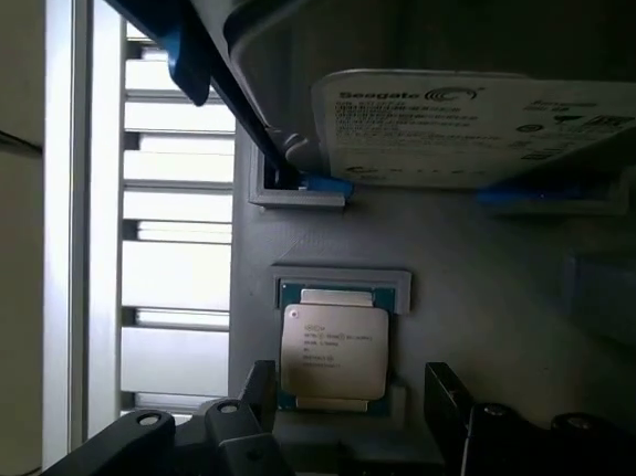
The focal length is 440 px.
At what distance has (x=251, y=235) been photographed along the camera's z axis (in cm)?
18.3

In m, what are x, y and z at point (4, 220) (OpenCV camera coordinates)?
(-0.314, -0.018, 0.430)

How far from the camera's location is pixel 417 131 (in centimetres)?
9.1

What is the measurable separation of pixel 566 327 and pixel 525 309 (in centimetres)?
1.8

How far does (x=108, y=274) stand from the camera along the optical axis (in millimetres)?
192

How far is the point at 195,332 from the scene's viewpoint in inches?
7.53

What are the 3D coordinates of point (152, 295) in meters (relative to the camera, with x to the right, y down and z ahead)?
(-0.074, 0.026, 0.192)

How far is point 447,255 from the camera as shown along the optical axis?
180 millimetres

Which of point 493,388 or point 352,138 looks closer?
point 352,138

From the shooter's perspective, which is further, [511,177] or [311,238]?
[311,238]

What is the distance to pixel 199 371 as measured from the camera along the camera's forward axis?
0.19 meters

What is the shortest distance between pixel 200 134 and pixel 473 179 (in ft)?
0.38

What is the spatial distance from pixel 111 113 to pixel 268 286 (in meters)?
0.10

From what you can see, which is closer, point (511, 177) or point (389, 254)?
point (511, 177)

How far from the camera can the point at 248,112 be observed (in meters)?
0.09

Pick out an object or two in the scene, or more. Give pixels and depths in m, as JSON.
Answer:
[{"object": "cpu", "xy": [333, 349], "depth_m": 0.167}]

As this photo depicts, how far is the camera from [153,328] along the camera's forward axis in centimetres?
19.2

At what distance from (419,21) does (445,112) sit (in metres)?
0.03
